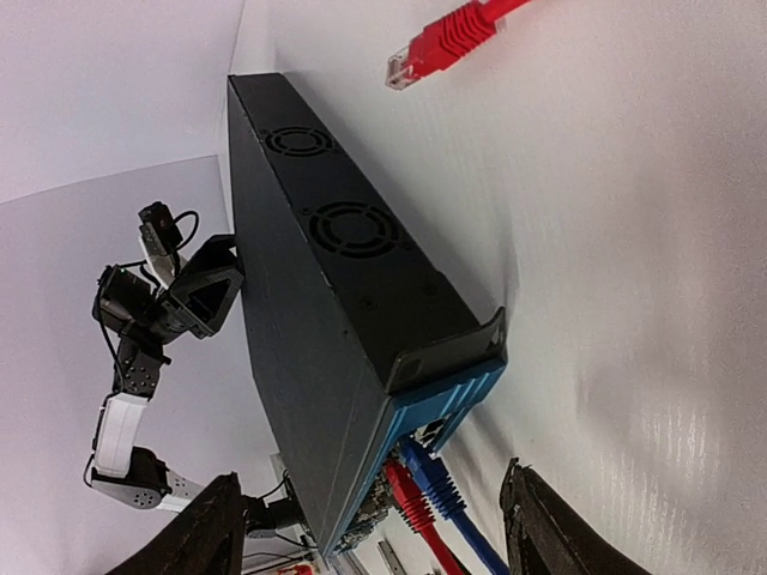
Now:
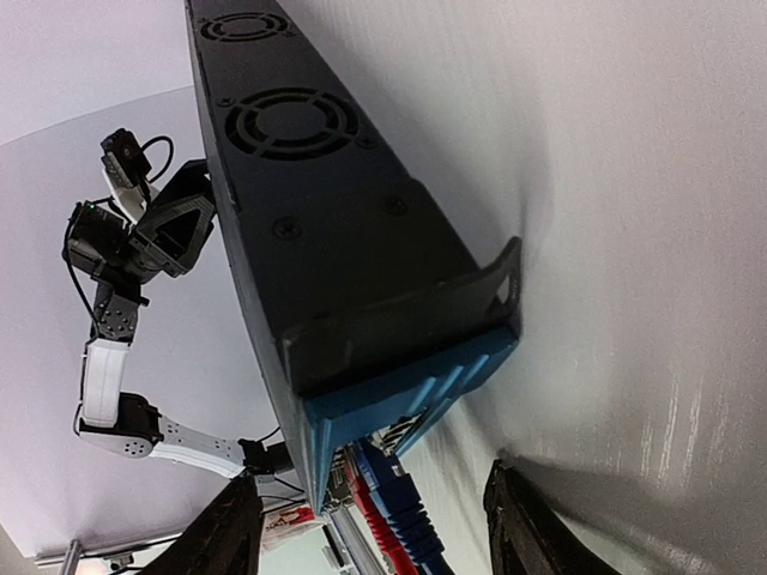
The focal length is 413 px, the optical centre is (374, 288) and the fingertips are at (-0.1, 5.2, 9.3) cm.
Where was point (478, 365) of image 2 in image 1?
[484, 379]
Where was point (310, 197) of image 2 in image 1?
[379, 283]
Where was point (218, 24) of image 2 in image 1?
[278, 137]
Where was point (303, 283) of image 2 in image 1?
[385, 335]
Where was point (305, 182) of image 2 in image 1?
[373, 273]
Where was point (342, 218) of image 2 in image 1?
[399, 297]
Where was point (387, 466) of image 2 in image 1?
[425, 454]
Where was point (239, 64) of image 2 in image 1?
[306, 178]
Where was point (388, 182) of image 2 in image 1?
[423, 274]
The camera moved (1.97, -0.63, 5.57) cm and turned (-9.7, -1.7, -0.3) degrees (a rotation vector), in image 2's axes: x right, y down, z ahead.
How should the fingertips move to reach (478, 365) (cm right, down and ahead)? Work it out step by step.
Same point in image 1: (484, 379)
Lens distortion: small
Without the rotation = (484, 379) rotated by (9.7, 1.7, 0.3) degrees = (494, 309)
Disparity in y = 309 - 365 = -56 px
Pixels from centre = 309 - 288 = 21 px
Depth = (focal length * move down - pixels from centre * move ahead) / disparity = (413 * (-0.63) - 21 * 5.57) / (-56) = (-260.19 - 116.97) / (-56) = -377.16 / (-56) = 6.7 cm
Right of the camera = (x - centre x) * depth / focal length = (478 - 374) * 6.7 / 413 = 1.7 cm
Down from the camera = (y - centre y) * depth / focal length = (365 - 288) * 6.7 / 413 = 1.2 cm
Offset = (right, down, depth) - fingertips = (1.7, 1.2, 6.7) - (-0.1, 5.2, 9.3) = (1.8, -4.0, -2.6) cm
Would closing now pinch that exact spot? no
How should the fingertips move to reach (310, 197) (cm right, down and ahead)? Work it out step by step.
Same point in image 1: (379, 283)
Lens distortion: small
Without the rotation = (379, 283) rotated by (9.7, 1.7, 0.3) degrees = (392, 212)
Disparity in x = 392 - 310 = 82 px
Pixels from centre = 392 - 374 = 18 px
Depth = (focal length * move right - pixels from centre * move ahead) / disparity = (413 * 1.97 - 18 * 5.57) / 82 = (813.61 - 100.26) / 82 = 713.35 / 82 = 8.7 cm
Right of the camera = (x - centre x) * depth / focal length = (310 - 374) * 8.7 / 413 = -1.3 cm
Down from the camera = (y - centre y) * depth / focal length = (197 - 288) * 8.7 / 413 = -1.9 cm
Offset = (right, down, depth) - fingertips = (-1.3, -1.9, 8.7) - (-0.1, 5.2, 9.3) = (-1.2, -7.1, -0.6) cm
Would closing now pinch that exact spot? no
